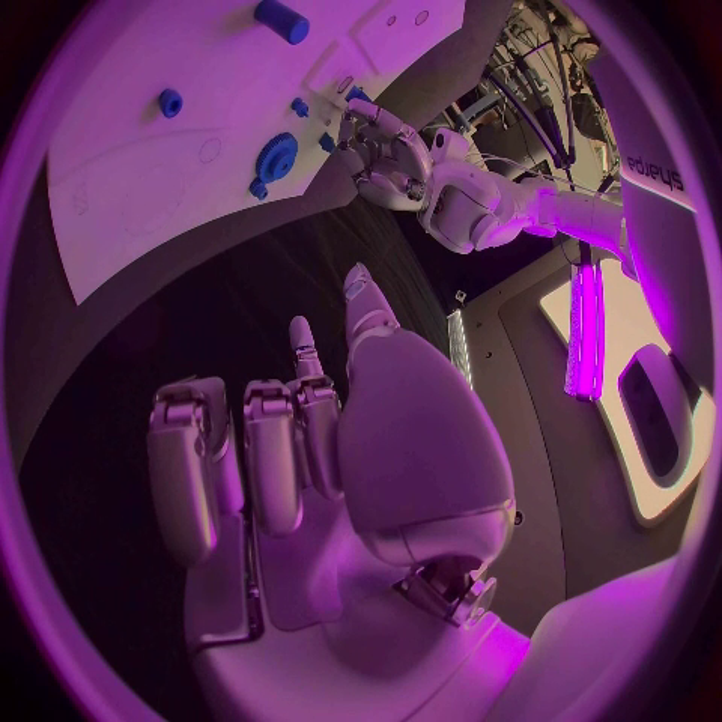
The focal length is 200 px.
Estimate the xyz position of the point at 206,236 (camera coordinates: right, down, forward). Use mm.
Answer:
(-210, -140, 220)

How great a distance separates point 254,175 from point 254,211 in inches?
3.66

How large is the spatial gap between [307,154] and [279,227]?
201mm

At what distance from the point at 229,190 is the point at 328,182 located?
326mm

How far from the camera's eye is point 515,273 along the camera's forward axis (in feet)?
6.900

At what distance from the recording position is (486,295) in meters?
2.201

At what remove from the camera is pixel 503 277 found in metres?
2.171

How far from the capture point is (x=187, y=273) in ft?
0.757

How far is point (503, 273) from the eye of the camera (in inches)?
84.74

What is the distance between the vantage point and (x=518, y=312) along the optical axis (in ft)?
5.649

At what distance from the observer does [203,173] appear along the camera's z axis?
131mm

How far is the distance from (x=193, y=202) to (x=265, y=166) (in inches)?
3.59

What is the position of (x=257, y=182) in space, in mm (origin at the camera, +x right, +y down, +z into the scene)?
(-126, -184, 206)

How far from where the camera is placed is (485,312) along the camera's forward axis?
6.722 feet

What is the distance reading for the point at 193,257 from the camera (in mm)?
223

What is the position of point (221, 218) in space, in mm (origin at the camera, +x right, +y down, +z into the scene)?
(-189, -160, 223)

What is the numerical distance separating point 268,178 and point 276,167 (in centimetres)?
1.9
